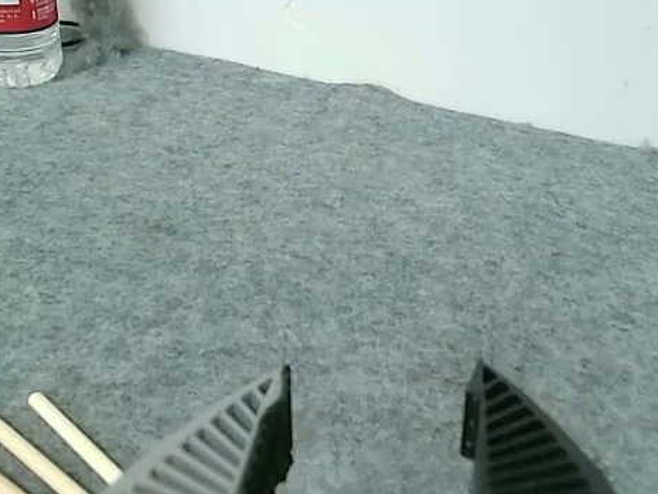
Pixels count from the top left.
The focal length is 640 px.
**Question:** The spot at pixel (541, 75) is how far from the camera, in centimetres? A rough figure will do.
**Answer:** Around 42 centimetres

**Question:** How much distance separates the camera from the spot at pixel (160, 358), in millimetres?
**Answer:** Around 256 millimetres

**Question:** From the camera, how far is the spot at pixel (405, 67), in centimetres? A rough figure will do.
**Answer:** Around 44 centimetres

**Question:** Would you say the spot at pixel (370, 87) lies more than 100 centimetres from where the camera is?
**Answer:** No

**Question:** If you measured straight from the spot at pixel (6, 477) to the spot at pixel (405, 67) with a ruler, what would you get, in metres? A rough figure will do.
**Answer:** Around 0.34 metres

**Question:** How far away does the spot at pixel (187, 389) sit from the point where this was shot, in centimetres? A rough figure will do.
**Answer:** Around 25 centimetres

